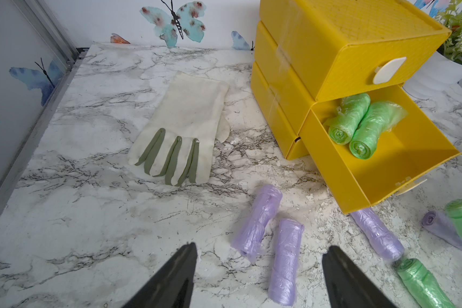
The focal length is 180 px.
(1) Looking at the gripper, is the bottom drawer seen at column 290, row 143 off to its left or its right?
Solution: right
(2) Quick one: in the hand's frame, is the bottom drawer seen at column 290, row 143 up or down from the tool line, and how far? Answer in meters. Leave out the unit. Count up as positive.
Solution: -0.048
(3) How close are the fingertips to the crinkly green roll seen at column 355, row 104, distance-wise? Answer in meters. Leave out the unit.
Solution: 0.282
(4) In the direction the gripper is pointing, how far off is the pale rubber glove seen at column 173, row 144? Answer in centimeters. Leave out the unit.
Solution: 24.4
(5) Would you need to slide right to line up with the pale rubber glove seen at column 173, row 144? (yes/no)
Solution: No.
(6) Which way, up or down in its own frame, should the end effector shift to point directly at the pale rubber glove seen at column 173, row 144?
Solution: down
